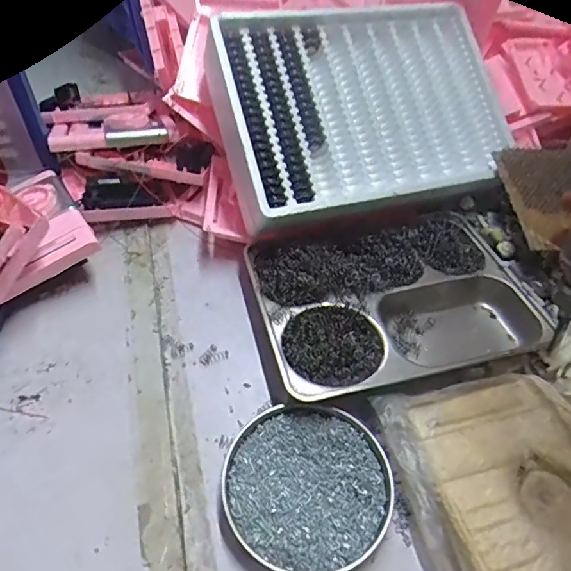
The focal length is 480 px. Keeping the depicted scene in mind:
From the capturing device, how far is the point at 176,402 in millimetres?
463

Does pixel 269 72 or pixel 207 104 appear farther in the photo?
pixel 207 104

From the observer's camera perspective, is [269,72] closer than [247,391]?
No

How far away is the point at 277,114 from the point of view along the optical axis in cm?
55.0

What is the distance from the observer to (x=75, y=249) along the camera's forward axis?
0.506m

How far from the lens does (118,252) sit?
0.579 meters

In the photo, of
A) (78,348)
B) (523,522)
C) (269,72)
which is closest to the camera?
(523,522)

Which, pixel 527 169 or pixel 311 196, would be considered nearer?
pixel 311 196

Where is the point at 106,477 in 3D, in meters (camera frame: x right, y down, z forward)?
(-0.150, 0.161, 0.405)

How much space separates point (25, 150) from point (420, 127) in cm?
50.9

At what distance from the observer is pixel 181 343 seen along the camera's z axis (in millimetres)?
506

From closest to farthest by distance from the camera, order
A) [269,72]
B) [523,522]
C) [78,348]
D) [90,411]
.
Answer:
[523,522], [90,411], [78,348], [269,72]

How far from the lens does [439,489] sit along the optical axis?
386mm

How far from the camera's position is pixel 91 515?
386 mm

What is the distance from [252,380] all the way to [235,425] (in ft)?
0.170

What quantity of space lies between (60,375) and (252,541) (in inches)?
9.72

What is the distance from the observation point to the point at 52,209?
1.805ft

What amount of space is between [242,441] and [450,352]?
23.9 centimetres

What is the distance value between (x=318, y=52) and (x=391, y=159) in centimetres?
15.8

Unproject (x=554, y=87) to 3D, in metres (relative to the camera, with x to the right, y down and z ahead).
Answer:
(0.403, -0.297, 0.721)

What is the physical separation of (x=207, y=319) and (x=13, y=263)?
0.652 ft

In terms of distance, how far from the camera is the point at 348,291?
0.510 metres

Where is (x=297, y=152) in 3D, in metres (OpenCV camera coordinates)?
(0.013, -0.153, 0.551)
